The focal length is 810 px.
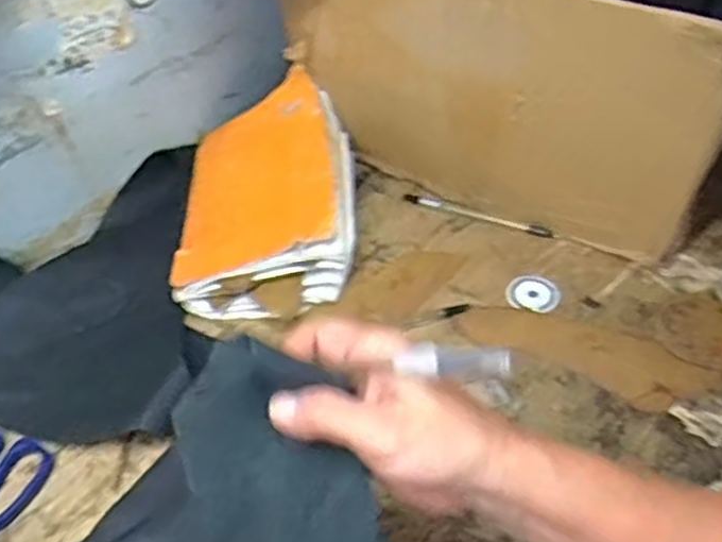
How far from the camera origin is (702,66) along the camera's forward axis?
1.684 ft

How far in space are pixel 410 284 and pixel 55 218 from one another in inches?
12.30

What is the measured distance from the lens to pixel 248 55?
76.9 centimetres

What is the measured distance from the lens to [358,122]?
2.307ft

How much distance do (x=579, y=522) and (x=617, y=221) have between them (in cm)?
34.5

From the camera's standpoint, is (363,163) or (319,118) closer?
(319,118)

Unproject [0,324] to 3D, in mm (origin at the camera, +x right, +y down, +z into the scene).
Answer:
(-289, 43, 642)

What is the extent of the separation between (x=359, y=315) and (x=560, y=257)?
17.6 centimetres

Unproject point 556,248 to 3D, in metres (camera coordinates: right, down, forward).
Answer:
(0.165, -0.019, 0.679)

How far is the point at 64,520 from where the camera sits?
539mm

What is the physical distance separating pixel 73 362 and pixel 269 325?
0.16 meters

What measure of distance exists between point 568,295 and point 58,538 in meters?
0.41

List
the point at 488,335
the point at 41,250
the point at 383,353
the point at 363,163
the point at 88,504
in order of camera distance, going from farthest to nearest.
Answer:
1. the point at 363,163
2. the point at 41,250
3. the point at 488,335
4. the point at 88,504
5. the point at 383,353

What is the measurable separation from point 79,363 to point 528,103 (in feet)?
1.31

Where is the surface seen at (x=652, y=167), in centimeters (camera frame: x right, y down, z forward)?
(21.6, -7.7, 60.0)

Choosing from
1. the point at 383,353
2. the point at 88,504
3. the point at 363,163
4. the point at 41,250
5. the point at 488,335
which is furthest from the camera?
the point at 363,163

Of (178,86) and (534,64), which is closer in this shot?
(534,64)

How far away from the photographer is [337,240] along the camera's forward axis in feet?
2.01

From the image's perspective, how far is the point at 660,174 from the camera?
60.3 centimetres

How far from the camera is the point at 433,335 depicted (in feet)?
2.08

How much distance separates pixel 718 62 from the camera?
1.662 ft

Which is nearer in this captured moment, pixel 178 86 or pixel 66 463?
pixel 66 463

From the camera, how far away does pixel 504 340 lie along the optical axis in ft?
2.03
